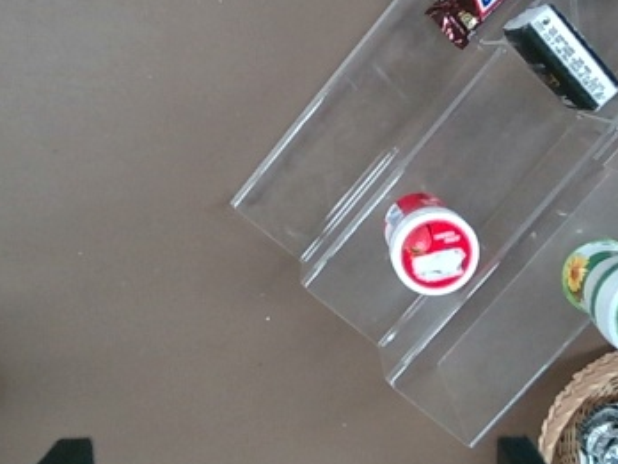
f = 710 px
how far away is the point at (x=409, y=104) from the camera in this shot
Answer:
57.7 cm
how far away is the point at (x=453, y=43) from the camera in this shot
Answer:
54.9 cm
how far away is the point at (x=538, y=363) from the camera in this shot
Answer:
51.6 cm
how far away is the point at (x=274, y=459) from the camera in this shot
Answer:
64.9 cm
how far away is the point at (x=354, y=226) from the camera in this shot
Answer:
58.4 cm
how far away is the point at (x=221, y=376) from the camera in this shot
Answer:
63.2 cm
